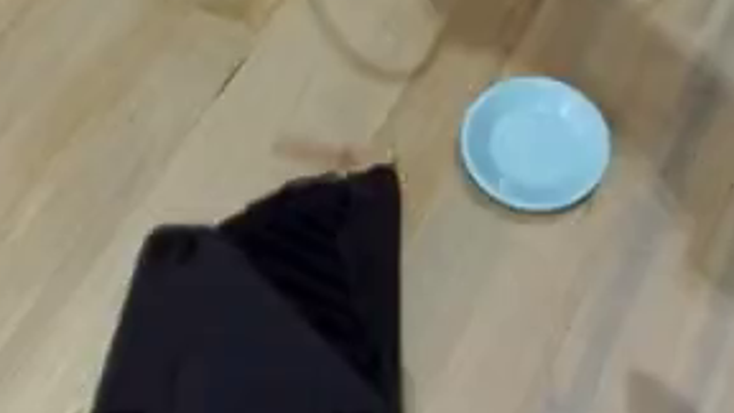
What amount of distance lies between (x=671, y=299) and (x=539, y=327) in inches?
2.69

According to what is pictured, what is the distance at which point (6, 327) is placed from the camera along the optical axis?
0.47m

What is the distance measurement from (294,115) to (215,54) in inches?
2.48

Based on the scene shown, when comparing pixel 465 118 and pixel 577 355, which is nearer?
pixel 577 355

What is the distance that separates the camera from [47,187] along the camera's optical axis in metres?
0.51

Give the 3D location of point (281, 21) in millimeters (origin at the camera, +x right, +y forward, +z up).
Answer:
(-50, 541, 109)

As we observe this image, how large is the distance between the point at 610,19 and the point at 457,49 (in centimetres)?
9.2

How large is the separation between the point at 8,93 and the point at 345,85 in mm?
191

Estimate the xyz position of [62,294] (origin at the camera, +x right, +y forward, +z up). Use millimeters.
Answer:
(-153, 481, -43)

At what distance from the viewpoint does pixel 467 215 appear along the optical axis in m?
0.49

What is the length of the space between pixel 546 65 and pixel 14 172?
0.30 meters

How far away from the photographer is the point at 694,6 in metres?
0.53

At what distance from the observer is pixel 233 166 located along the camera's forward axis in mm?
504

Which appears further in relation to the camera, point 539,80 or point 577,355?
point 539,80

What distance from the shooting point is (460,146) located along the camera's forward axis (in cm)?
50.1

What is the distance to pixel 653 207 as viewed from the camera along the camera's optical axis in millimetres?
483

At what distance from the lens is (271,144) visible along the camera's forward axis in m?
0.51

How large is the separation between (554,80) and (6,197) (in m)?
0.30

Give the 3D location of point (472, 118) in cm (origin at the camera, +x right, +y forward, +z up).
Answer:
(5.7, 49.6, 4.8)

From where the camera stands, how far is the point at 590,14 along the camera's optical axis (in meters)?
0.53
